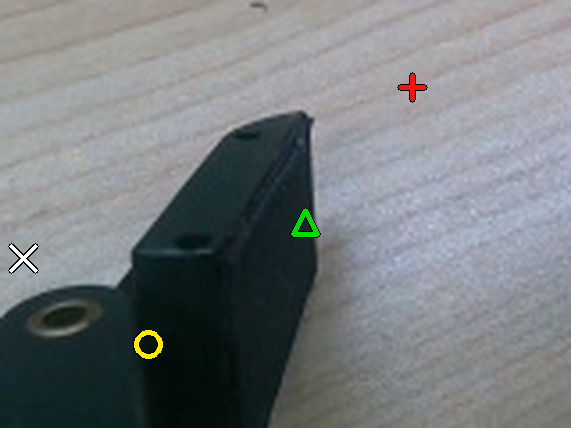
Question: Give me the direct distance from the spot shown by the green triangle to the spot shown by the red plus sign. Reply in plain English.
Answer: The distance is about 1.5 inches.

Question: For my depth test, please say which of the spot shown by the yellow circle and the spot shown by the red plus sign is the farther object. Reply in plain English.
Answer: The farther one is the spot shown by the red plus sign.

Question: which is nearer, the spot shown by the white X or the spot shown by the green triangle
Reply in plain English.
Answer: Going with the spot shown by the green triangle.

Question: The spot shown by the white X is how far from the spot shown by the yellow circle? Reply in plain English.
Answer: Around 2.1 inches, point to point.

